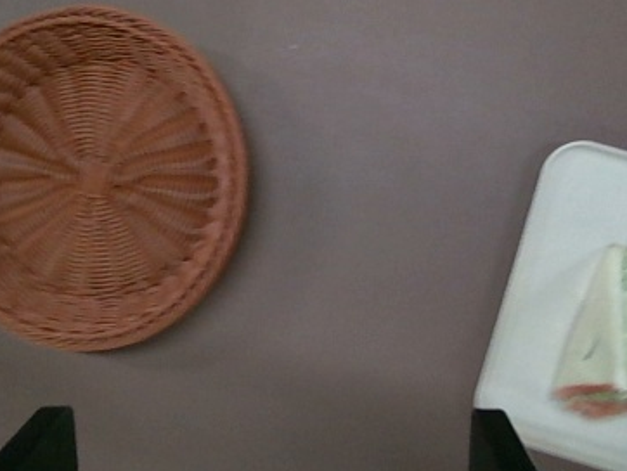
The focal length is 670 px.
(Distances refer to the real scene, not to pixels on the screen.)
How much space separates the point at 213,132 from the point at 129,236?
0.407 feet

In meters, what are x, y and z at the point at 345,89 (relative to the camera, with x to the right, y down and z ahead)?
(0.029, -0.130, 0.591)

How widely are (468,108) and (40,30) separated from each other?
1.232 ft

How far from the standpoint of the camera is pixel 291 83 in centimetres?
59.6

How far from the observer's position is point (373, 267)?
59.5 centimetres

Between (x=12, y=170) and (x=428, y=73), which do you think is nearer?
(x=428, y=73)

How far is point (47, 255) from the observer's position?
0.62 metres

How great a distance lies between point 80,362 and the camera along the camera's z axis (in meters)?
0.63

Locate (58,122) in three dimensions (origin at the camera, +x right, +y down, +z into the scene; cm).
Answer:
(-23.3, -10.4, 61.2)

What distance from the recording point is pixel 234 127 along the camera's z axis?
1.800 ft

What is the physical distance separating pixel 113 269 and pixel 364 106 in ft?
0.88

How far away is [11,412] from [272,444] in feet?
0.82

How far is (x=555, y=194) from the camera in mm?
570

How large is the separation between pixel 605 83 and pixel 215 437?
464 mm

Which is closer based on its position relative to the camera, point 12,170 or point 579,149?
point 579,149

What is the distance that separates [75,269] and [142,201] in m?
0.09

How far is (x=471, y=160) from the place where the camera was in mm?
580

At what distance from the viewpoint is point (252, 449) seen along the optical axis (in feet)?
2.02

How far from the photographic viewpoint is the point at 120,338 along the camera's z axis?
573 mm

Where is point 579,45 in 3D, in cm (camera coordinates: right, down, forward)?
(22.9, -16.3, 56.3)
